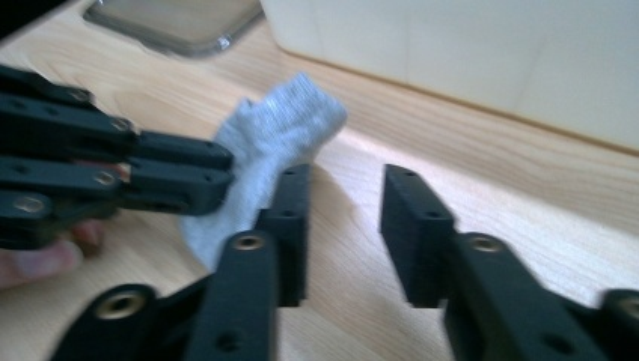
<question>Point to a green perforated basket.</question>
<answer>I can't find the green perforated basket in this picture.</answer>
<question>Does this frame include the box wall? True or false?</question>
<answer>true</answer>
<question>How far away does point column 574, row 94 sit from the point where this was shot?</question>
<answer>136 millimeters.</answer>
